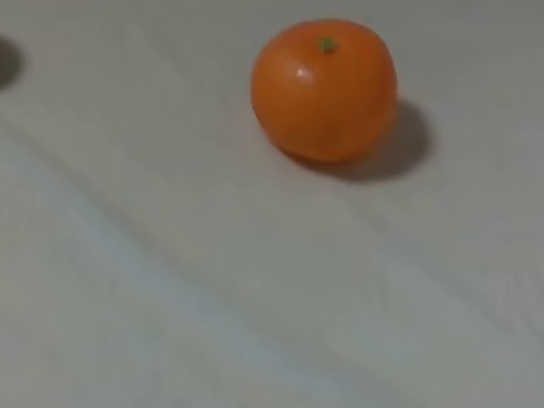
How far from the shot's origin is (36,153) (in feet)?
1.750

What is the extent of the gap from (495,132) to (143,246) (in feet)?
0.663

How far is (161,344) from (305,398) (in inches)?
2.71

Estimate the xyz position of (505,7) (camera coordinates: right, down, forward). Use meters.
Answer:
(0.140, -0.117, 0.639)

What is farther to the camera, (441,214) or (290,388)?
(441,214)

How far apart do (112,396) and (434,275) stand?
0.532 ft

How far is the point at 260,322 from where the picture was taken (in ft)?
1.524

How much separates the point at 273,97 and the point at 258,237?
68 mm

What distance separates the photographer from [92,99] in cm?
56.4

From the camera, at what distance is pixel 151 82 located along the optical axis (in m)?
0.576

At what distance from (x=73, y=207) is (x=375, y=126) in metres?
0.153

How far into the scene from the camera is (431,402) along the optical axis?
0.439 meters

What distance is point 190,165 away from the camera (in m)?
0.533

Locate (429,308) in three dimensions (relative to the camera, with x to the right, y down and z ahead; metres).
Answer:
(0.073, 0.048, 0.475)

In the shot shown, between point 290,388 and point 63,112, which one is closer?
point 290,388

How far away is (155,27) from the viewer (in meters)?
0.610

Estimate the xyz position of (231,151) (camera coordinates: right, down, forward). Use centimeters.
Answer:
(-2.1, -2.7, 54.1)

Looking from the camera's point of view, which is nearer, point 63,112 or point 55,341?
point 55,341

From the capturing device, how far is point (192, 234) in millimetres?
500

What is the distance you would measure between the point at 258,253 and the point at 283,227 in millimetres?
21

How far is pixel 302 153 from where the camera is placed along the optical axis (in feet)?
1.700
